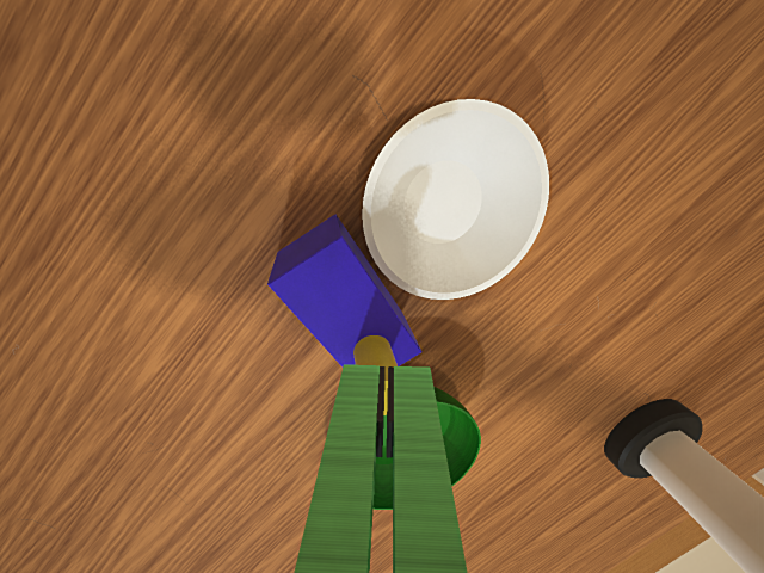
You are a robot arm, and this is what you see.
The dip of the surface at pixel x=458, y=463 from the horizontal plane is 80 degrees.
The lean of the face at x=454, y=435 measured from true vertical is 29 degrees.
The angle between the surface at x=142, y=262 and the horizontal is 0 degrees.
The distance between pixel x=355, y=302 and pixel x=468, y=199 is 87mm.
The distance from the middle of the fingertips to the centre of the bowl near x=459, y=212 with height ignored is 63mm.
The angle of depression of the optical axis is 62 degrees.
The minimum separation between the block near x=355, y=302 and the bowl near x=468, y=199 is 5mm.
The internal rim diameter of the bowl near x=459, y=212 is 88mm.
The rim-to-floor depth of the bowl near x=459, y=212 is 21mm.
